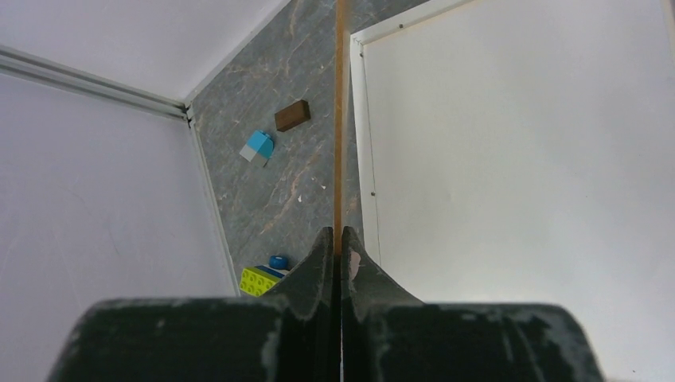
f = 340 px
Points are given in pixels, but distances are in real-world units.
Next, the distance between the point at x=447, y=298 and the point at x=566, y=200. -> 157 millimeters
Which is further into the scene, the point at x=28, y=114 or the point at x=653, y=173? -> The point at x=28, y=114
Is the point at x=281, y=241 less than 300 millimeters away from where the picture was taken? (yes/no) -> No
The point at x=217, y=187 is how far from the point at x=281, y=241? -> 188 millimeters
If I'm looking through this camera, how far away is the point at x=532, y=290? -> 334 millimeters
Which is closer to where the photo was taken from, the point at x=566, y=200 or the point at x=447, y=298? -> The point at x=566, y=200
